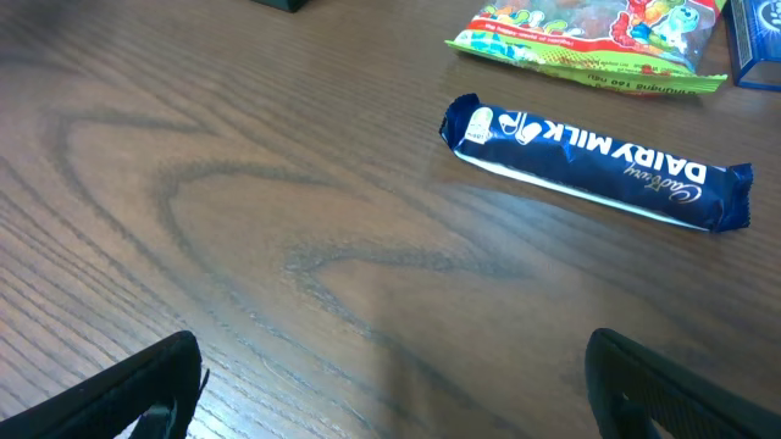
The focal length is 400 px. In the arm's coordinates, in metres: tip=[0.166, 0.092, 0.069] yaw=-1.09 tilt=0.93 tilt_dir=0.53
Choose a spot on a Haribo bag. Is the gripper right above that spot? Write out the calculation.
Haribo bag: pixel (616, 44)
Where the gripper would land: (399, 394)
Gap right in the image: about 0.125 m
Gap up in the image: about 0.177 m
Image right, in the arm's axes = (cos(yaw), sin(yaw)) = (cos(-1.09), sin(-1.09)) = (0.462, -0.887)
Image up, in the arm's axes = (-sin(yaw), cos(yaw)) = (0.887, 0.462)
Move = gap right * image right + gap up * image up = 0.125 * (0.462, -0.887) + 0.177 * (0.887, 0.462) = (0.215, -0.029) m
Goal = tip + move = (0.166, 0.092) + (0.215, -0.029) = (0.381, 0.063) m
Distance to move = sqrt(0.215^2 + (-0.029)^2) = 0.217 m
Lined up (within 0.02 m)? 0.217 >= 0.02, so no
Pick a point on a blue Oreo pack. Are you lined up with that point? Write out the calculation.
Blue Oreo pack: pixel (760, 50)
Where the gripper would land: (399, 394)
Gap right in the image: about 0.202 m
Gap up in the image: about 0.172 m
Image right, in the arm's axes = (cos(yaw), sin(yaw)) = (cos(-1.09), sin(-1.09)) = (0.462, -0.887)
Image up, in the arm's axes = (-sin(yaw), cos(yaw)) = (0.887, 0.462)
Move = gap right * image right + gap up * image up = 0.202 * (0.462, -0.887) + 0.172 * (0.887, 0.462) = (0.246, -0.100) m
Goal = tip + move = (0.166, 0.092) + (0.246, -0.100) = (0.412, -0.008) m
Distance to move = sqrt(0.246^2 + (-0.100)^2) = 0.266 m
Lined up (within 0.02 m)? 0.266 >= 0.02, so no
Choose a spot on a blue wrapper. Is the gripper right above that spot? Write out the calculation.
Blue wrapper: pixel (636, 178)
Where the gripper would land: (399, 394)
Gap right in the image: about 0.112 m
Gap up in the image: about 0.088 m
Image right, in the arm's axes = (cos(yaw), sin(yaw)) = (cos(-1.09), sin(-1.09)) = (0.462, -0.887)
Image up, in the arm's axes = (-sin(yaw), cos(yaw)) = (0.887, 0.462)
Move = gap right * image right + gap up * image up = 0.112 * (0.462, -0.887) + 0.088 * (0.887, 0.462) = (0.130, -0.059) m
Goal = tip + move = (0.166, 0.092) + (0.130, -0.059) = (0.296, 0.033) m
Distance to move = sqrt(0.130^2 + (-0.059)^2) = 0.143 m
Lined up (within 0.02 m)? 0.143 >= 0.02, so no
